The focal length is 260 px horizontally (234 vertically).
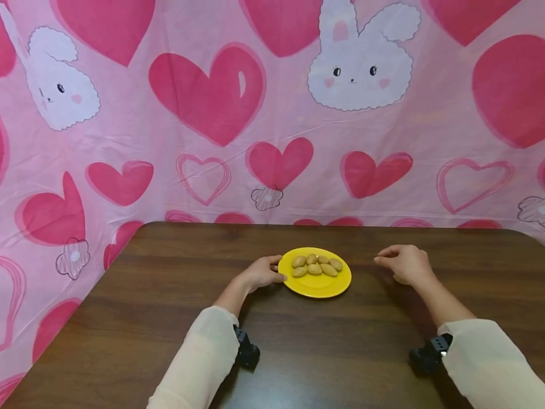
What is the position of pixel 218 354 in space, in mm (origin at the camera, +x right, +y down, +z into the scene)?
(-72, 221, 345)

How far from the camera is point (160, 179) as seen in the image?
0.663 metres

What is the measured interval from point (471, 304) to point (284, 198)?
0.429 metres

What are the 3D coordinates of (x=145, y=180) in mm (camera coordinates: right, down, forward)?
(-319, -69, 631)

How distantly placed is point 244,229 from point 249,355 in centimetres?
37.6

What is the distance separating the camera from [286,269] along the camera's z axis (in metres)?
0.578

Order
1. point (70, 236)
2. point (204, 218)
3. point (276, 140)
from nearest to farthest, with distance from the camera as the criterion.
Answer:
point (70, 236), point (276, 140), point (204, 218)

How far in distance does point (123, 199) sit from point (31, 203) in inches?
9.78

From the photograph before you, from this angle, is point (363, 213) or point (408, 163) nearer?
point (408, 163)

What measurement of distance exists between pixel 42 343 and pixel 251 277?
375 mm

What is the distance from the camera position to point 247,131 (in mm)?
581

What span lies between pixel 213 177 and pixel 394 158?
417mm

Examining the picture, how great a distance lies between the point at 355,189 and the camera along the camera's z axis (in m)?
0.653

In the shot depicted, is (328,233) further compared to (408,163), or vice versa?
(328,233)

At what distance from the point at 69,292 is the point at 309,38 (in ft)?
2.239

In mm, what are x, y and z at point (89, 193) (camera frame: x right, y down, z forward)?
(-402, -27, 536)

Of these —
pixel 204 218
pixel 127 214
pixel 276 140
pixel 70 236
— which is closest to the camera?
pixel 70 236

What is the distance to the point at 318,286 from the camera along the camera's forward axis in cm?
54.5

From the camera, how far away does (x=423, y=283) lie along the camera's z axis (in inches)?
17.64

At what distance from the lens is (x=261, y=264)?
521mm

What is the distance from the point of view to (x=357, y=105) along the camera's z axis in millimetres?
540

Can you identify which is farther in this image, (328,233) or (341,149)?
(328,233)

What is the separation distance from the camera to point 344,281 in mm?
554
